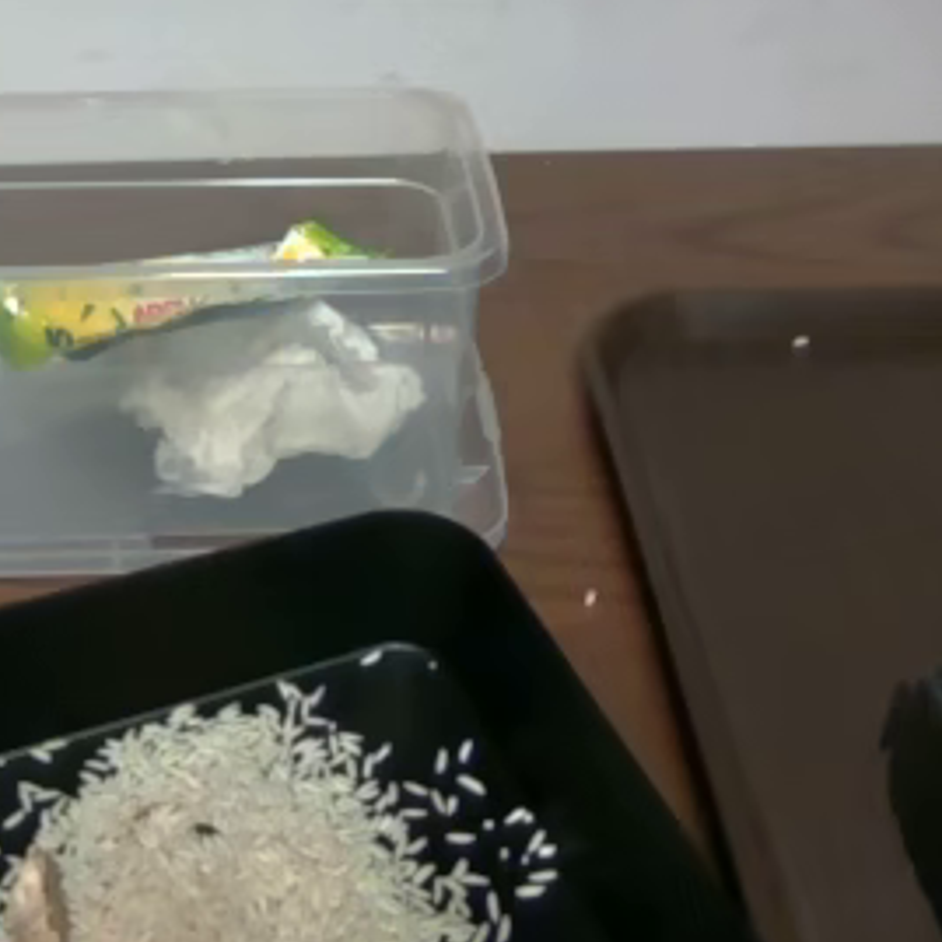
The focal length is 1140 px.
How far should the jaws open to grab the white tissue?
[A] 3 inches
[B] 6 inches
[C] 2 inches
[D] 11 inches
A
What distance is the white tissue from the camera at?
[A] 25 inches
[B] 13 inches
B
